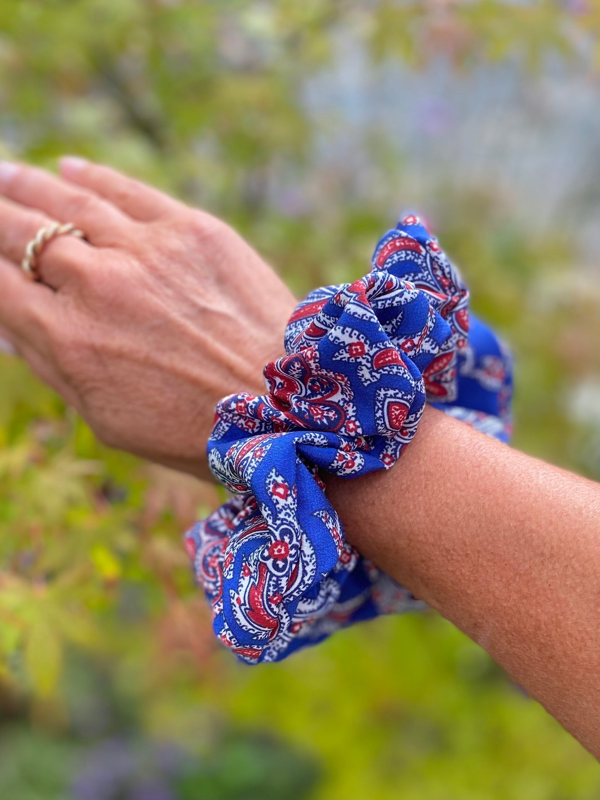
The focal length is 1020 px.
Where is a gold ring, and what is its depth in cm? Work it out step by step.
Position in the image: (42, 242)
Endpoints: (21, 268), (72, 222)
Size in pixels = sqrt((72 - 21)**2 + (268 - 222)**2) = 69 px
Actual size ~ 2.2 cm
Depth = focal length * actual size / size in pixels = 1020 * 2.2 / 69 = 32.5 cm
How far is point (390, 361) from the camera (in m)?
0.253
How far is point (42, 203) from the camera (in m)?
0.342
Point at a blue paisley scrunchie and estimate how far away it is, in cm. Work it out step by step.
Position in the image: (336, 434)
Endpoints: (227, 645), (438, 248)
Size in pixels = sqrt((438 - 227)**2 + (645 - 248)**2) = 450 px
Actual size ~ 11.4 cm
Depth = focal length * actual size / size in pixels = 1020 * 11.4 / 450 = 25.8 cm
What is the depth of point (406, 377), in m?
0.253
